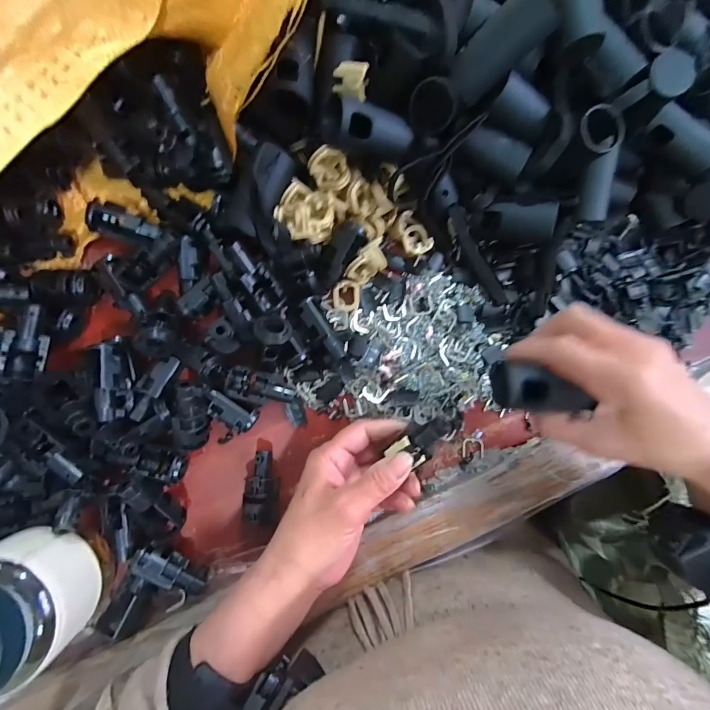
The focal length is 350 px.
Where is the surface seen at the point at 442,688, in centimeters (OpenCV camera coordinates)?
(3.9, 15.0, 16.0)

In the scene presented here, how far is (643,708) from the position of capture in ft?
0.477

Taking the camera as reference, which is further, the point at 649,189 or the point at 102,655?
the point at 649,189

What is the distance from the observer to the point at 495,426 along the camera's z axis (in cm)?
31.3

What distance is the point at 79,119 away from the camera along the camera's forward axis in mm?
243

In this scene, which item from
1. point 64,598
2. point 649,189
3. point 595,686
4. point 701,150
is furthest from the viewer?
point 649,189

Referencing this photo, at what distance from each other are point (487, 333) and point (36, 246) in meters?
0.357

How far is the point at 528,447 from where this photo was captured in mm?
305

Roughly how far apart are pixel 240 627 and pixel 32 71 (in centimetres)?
32.6

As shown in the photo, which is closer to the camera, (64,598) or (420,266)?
(64,598)

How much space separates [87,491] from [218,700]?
152 millimetres

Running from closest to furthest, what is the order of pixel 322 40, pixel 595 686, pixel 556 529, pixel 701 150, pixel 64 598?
pixel 595 686 < pixel 64 598 < pixel 322 40 < pixel 701 150 < pixel 556 529

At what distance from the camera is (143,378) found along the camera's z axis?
0.259 metres

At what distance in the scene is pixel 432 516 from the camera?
287 mm

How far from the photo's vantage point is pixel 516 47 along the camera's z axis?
0.224m

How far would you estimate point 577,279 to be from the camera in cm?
29.8

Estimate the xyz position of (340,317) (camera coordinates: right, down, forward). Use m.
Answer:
(-0.012, -0.032, 0.299)

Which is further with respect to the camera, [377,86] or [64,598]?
[377,86]

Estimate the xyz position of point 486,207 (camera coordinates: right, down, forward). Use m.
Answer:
(0.105, -0.117, 0.281)

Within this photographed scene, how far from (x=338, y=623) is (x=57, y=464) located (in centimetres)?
22.0

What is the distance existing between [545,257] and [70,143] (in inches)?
14.31

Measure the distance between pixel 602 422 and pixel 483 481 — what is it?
12.5 cm

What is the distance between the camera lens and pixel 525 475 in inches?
11.76
